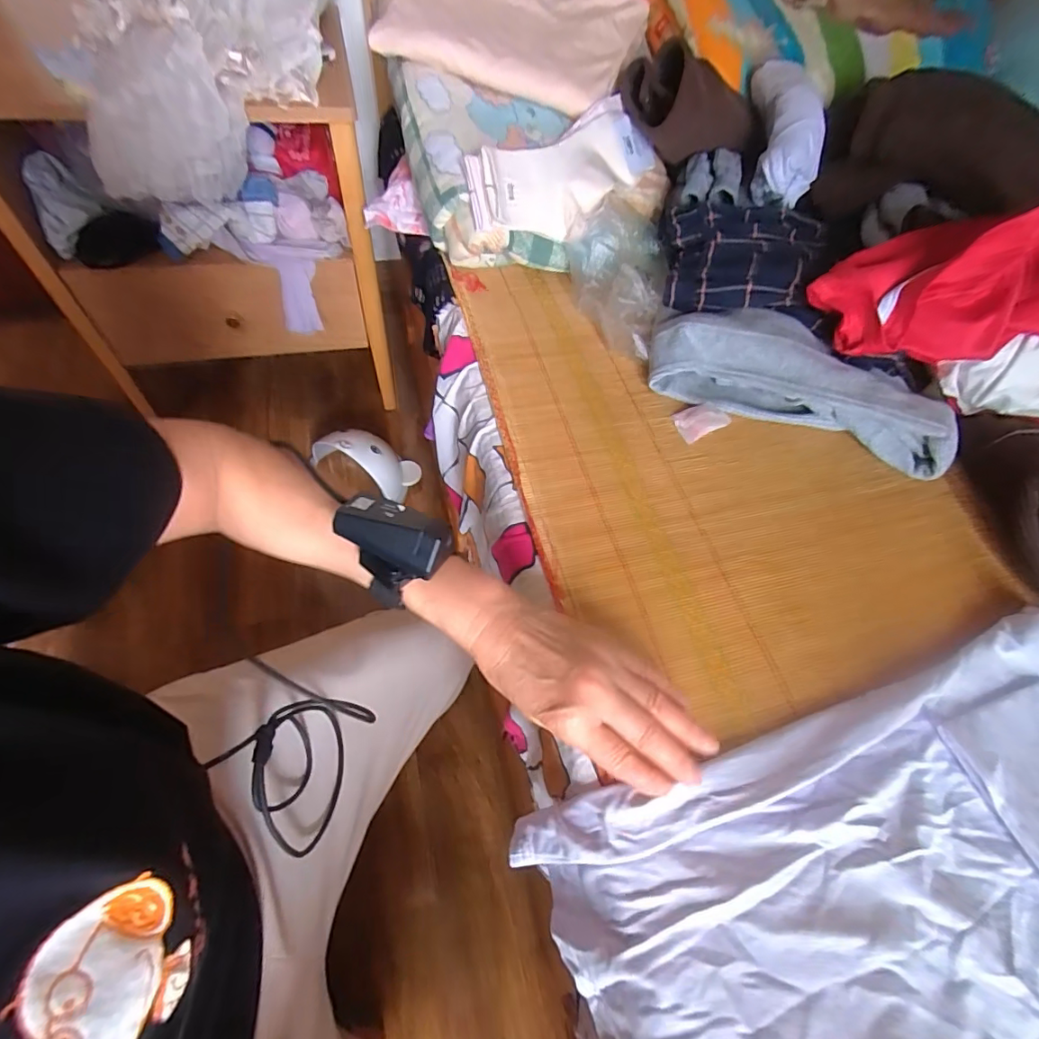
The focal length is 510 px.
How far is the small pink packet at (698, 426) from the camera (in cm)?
51.4
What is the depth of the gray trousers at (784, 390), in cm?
51.6
